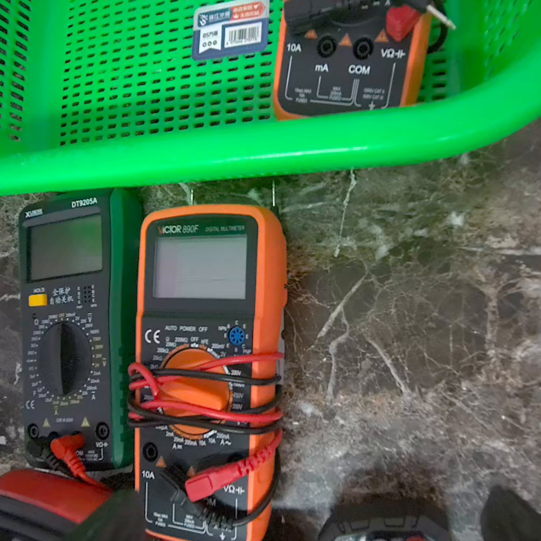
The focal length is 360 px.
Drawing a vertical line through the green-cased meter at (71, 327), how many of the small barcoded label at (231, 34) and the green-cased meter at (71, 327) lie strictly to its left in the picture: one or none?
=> None
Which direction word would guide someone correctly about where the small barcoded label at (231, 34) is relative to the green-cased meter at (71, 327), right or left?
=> Right
